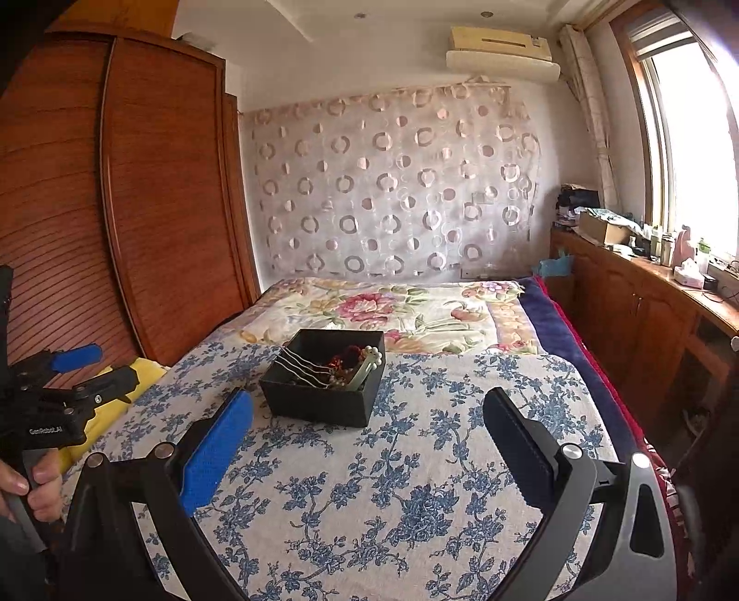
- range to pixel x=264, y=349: 485 mm
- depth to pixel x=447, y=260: 2131 mm
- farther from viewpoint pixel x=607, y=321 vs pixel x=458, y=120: Pixel x=458, y=120
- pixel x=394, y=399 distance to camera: 346 mm
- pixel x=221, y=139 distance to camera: 1112 mm
